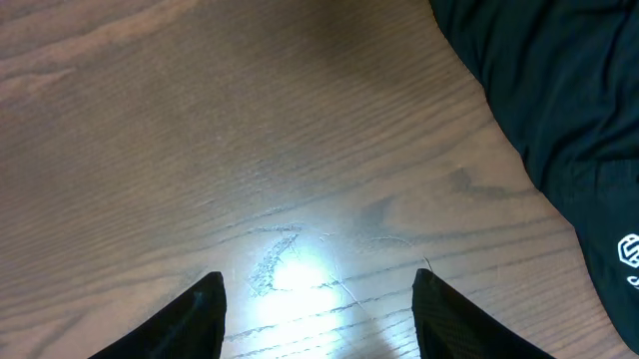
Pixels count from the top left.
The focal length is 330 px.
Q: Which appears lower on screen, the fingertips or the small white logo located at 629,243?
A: the fingertips
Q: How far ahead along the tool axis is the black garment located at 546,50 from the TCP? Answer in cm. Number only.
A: 16.6
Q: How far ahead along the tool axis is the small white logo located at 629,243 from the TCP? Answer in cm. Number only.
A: 11.7
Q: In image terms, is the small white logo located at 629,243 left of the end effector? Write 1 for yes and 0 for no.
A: 0
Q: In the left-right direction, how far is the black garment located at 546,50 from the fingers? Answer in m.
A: right by 0.157
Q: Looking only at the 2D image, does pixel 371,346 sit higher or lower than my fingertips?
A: lower
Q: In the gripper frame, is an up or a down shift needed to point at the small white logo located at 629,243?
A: down
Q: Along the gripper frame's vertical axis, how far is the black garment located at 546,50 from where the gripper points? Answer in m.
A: up by 0.060
